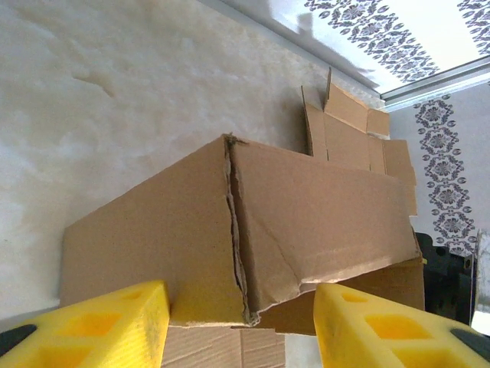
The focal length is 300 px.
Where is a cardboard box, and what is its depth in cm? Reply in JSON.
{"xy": [239, 225], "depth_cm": 8.8}
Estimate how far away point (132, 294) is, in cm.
8.1
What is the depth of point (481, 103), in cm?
58.8
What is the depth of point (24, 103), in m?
0.183
